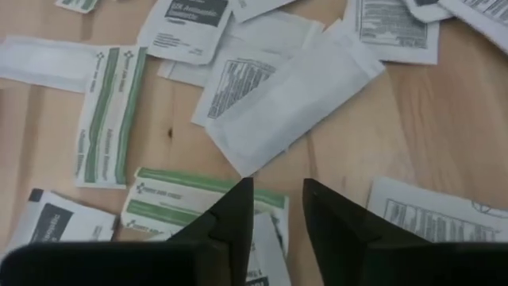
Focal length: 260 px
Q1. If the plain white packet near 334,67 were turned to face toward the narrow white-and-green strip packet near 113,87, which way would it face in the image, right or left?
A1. left

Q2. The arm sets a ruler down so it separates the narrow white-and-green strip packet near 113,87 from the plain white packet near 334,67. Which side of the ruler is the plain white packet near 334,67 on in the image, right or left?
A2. right

